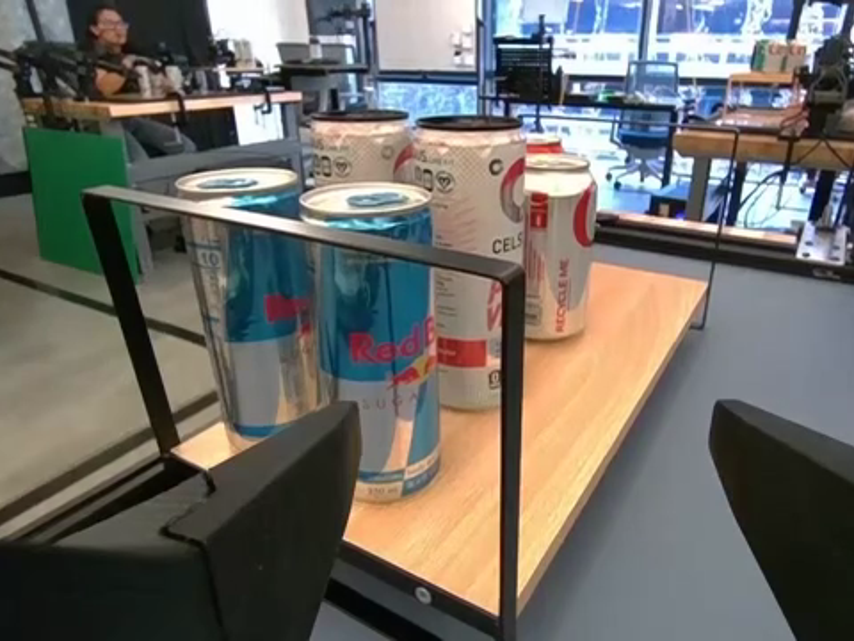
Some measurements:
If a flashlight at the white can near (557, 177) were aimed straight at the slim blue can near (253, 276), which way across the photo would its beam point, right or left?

Left.

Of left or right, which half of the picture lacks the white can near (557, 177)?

Left.

